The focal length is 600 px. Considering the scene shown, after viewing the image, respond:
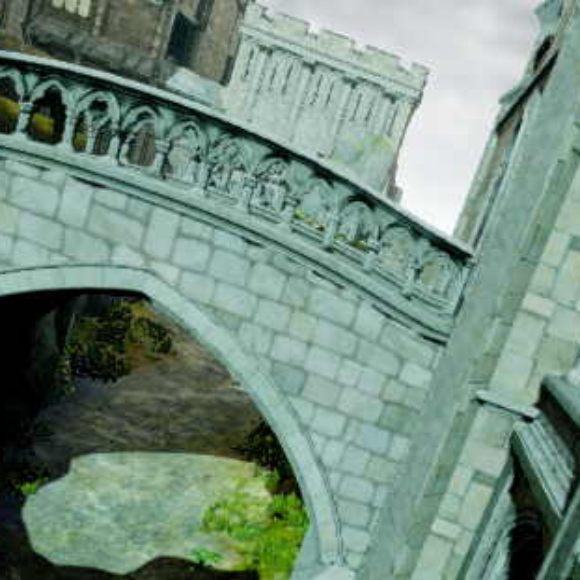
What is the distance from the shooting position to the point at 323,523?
917 centimetres

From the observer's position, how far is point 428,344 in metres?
8.56

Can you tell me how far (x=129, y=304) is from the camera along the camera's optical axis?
24899 millimetres

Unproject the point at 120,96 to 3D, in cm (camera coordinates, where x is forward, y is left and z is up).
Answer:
(938, 232, 272)

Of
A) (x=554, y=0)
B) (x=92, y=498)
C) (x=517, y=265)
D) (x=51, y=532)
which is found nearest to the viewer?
(x=517, y=265)

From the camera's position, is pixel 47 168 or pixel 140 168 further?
pixel 140 168

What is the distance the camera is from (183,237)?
9.17 metres

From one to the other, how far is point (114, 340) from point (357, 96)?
30604mm

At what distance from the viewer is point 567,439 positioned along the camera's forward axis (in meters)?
6.56

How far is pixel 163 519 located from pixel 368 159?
3585cm

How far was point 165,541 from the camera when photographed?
481 inches

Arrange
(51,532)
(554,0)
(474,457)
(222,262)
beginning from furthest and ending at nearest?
(554,0), (51,532), (222,262), (474,457)

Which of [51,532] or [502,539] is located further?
[51,532]

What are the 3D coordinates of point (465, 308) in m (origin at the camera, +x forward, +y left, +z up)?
(8.04, -2.46, -0.26)

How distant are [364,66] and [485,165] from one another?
33.2 metres

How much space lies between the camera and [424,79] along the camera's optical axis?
4458 cm

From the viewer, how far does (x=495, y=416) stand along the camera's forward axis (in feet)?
26.9

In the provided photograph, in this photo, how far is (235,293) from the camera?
910cm

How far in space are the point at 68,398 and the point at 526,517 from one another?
13.6 metres

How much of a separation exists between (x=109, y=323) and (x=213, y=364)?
156 inches

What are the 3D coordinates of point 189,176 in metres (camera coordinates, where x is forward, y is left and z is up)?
(12.44, 1.86, 2.17)

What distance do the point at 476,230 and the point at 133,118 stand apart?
633cm

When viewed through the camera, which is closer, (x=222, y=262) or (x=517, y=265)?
(x=517, y=265)
